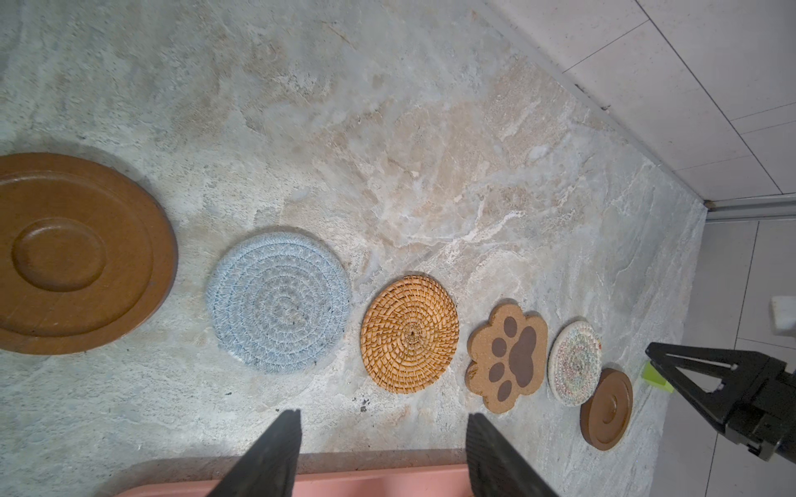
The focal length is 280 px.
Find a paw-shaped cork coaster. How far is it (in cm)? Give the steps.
Position in the image: (507, 347)
Opposite edges: (502, 412), (510, 303)
Span in the image = √((510 − 502)² + (412 − 303)²) = 109 px
Physical span ≈ 11.7 cm
Depth = focal length × physical span / span in the image = 280 × 11.7 / 109 = 30.1 cm
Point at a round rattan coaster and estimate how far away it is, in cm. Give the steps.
Position in the image: (410, 323)
Opposite edges: (409, 276), (409, 392)
Span in the image = 392 − 276 = 116 px
Physical span ≈ 10.5 cm
Depth = focal length × physical span / span in the image = 280 × 10.5 / 116 = 25.3 cm
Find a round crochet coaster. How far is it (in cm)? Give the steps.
Position in the image: (277, 287)
Opposite edges: (261, 234), (299, 369)
Span in the image = √((299 − 261)² + (369 − 234)²) = 140 px
Physical span ≈ 10.3 cm
Depth = focal length × physical span / span in the image = 280 × 10.3 / 140 = 20.6 cm
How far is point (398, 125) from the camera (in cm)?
25.2
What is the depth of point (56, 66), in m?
0.163
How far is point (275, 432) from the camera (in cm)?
7.9
